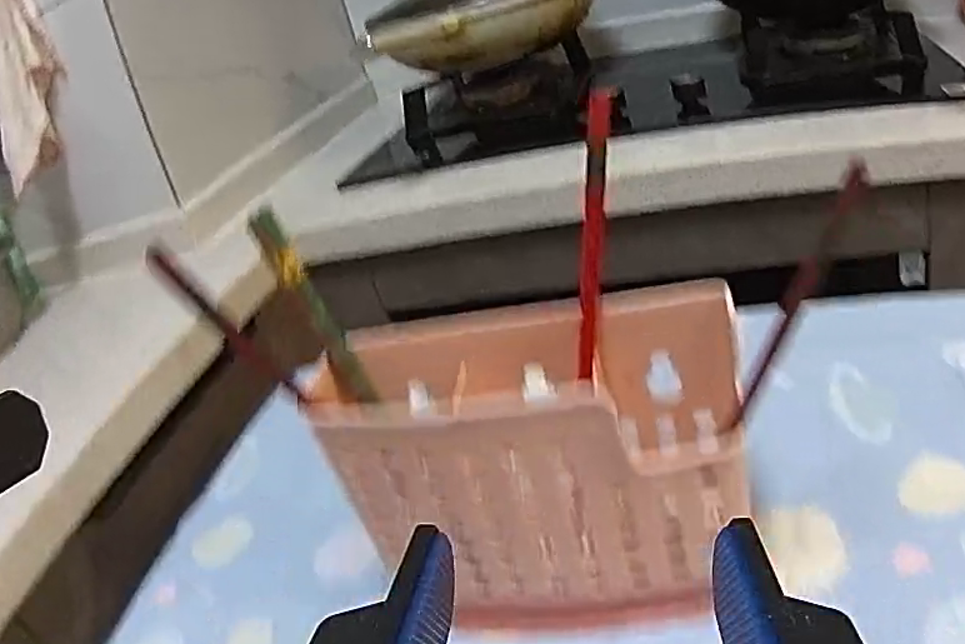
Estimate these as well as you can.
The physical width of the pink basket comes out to 17.5 cm.
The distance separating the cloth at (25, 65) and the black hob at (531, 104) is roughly 65.5 cm.
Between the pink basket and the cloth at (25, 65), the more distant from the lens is the cloth.
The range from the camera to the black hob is 95.6 cm.
